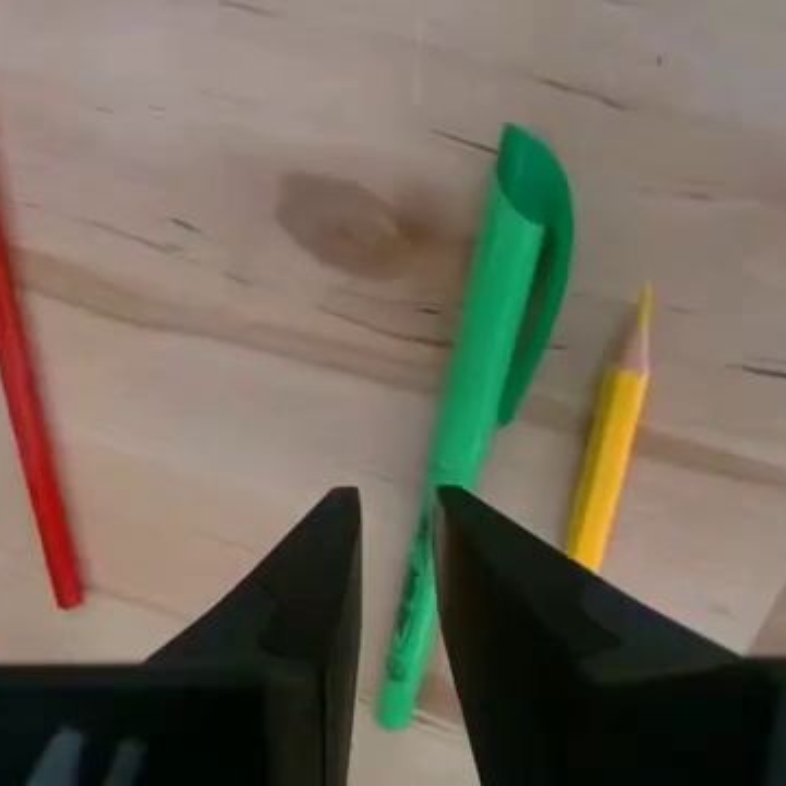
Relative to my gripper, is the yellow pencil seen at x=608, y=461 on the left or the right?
Right.
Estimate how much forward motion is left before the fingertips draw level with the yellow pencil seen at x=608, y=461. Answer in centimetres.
2.6 cm.
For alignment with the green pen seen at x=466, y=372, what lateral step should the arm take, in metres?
0.013 m right.
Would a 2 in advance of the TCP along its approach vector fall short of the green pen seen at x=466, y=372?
No.
